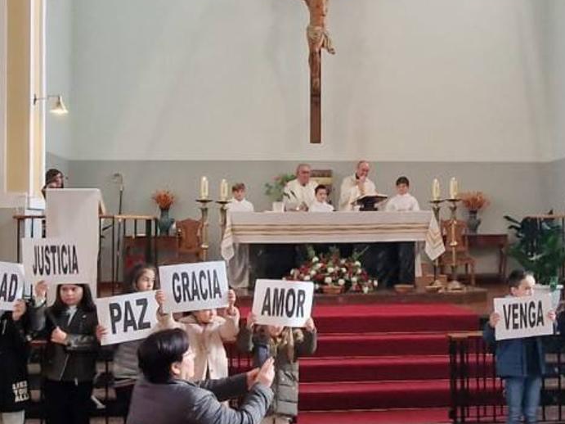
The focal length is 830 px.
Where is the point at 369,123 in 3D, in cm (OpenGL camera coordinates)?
(140, 143, -1330)

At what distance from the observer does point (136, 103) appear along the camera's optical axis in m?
13.1

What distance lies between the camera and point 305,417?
6908 mm

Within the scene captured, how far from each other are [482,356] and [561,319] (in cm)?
137

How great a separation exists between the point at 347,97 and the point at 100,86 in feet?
12.8

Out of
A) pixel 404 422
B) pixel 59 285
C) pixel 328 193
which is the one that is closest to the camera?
pixel 59 285

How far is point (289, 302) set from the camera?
5024 mm

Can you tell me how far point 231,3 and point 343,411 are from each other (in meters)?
8.05

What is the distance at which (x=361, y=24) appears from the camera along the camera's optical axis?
13314 mm

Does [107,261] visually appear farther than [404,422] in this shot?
Yes

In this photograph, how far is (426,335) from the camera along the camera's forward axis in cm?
783

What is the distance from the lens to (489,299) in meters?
9.72

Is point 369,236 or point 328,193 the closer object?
point 369,236

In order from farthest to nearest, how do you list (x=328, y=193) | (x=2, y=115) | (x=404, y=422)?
1. (x=328, y=193)
2. (x=2, y=115)
3. (x=404, y=422)

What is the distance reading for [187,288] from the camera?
5104mm

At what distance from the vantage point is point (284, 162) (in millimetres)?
13247

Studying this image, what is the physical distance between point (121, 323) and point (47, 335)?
63 centimetres

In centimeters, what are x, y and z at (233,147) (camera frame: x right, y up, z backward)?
(-77, 102, -1323)

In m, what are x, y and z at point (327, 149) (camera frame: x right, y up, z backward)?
(0.72, 1.00, -13.29)

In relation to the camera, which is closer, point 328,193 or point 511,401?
point 511,401

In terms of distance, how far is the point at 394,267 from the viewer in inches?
400

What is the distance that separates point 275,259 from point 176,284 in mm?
5102

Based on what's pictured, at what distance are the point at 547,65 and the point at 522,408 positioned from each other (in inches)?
334
